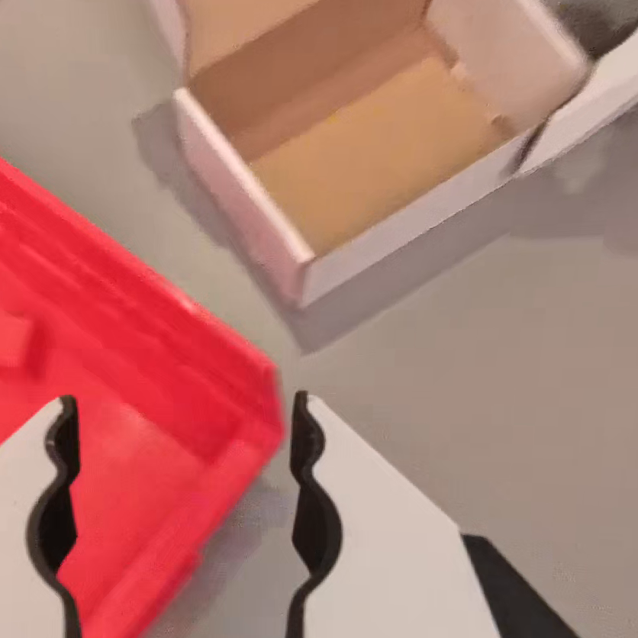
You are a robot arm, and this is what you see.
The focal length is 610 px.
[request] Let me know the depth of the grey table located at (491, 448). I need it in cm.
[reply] 31.4 cm
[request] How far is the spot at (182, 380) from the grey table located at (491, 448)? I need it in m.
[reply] 0.154 m
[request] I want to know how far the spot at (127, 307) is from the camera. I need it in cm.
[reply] 24.6 cm
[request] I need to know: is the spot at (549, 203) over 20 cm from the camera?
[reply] yes
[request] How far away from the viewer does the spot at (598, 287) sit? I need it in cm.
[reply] 35.3 cm
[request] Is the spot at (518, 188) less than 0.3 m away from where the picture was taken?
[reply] no
